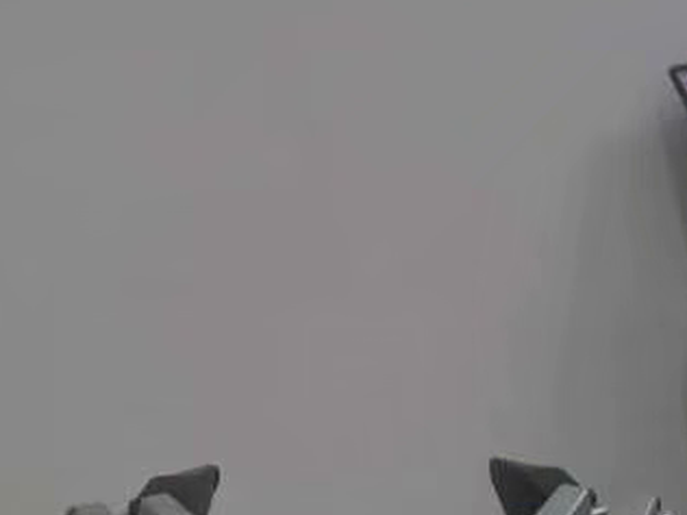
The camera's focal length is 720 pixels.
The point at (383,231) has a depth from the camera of 63.1 centimetres.
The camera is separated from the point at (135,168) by 62.4 centimetres.
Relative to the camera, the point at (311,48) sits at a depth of 64.9 centimetres.
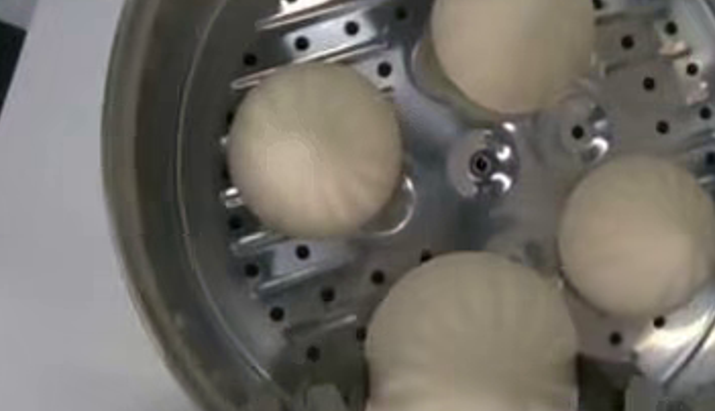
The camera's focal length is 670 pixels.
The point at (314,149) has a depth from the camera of 28.0 centimetres.
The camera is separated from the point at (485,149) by 32.8 centimetres.
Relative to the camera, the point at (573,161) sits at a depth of 32.6 centimetres.
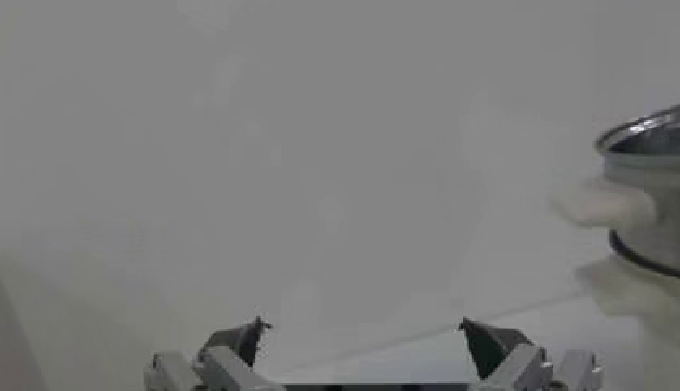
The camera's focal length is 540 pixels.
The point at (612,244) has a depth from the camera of 39.8 centimetres.
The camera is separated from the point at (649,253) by 34.6 centimetres.
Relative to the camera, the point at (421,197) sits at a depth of 66.2 centimetres.
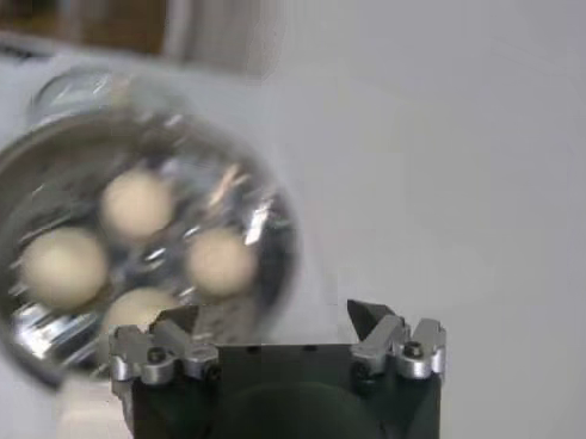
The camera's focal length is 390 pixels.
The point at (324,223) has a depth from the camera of 72.8 centimetres.
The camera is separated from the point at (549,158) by 38.0 centimetres.
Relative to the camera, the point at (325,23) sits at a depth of 74.1 centimetres.
